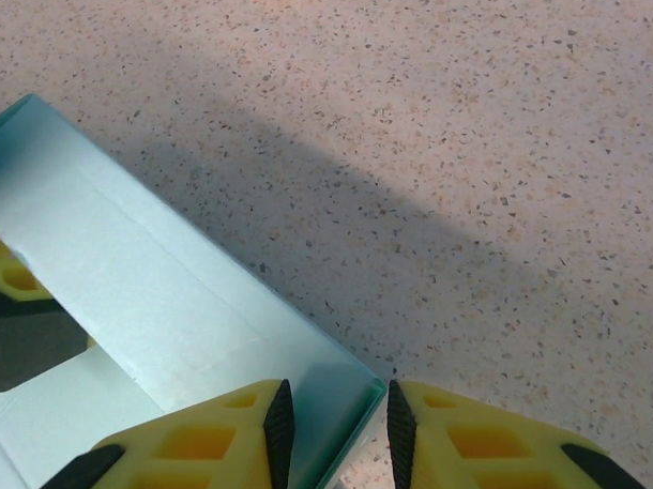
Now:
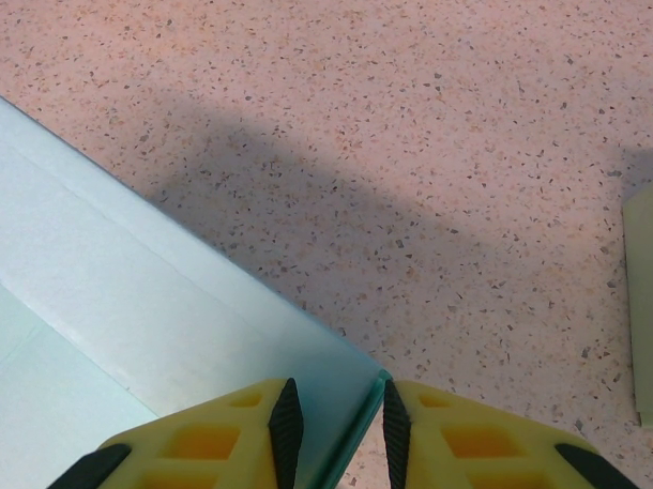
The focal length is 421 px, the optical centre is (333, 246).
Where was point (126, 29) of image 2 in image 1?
out of view
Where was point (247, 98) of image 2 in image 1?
[367, 46]
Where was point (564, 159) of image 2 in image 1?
out of view
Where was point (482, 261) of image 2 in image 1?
[593, 230]
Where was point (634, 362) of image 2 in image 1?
out of view
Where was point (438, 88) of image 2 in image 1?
[570, 46]
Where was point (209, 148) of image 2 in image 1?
[325, 91]
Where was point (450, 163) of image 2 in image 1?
[572, 125]
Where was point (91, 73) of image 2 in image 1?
[227, 16]
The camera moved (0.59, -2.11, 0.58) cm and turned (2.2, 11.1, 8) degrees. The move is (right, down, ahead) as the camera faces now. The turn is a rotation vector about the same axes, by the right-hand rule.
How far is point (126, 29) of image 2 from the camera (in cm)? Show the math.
Same point in image 1: out of view, so can't triangulate
Depth ~ 26.1 cm
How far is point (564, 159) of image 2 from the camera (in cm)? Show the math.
Same point in image 1: out of view, so can't triangulate
Depth ~ 22.1 cm
